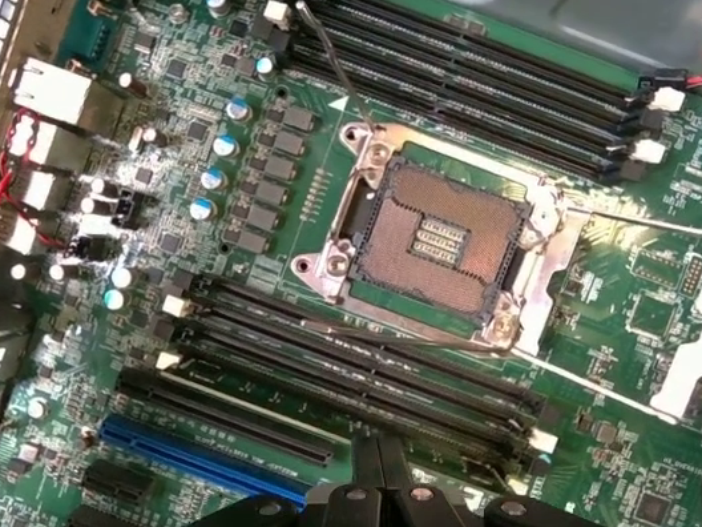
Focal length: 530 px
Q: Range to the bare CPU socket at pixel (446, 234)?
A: 21.1 cm
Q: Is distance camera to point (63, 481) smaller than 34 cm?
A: yes
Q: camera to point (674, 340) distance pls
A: 21.4 cm
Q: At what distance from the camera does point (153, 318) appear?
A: 20.9 cm
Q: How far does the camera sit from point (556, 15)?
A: 19.5 cm
